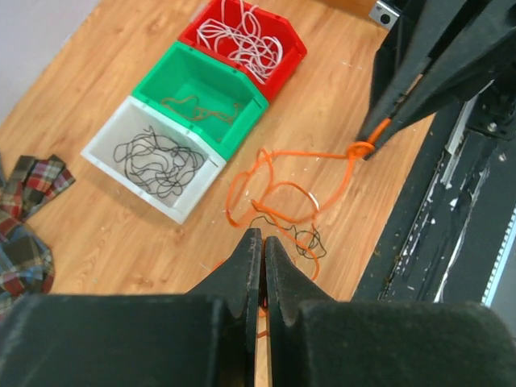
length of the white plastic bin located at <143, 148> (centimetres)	19
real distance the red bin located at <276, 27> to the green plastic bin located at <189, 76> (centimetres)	18
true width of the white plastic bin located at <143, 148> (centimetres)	12
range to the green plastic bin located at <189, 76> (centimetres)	62
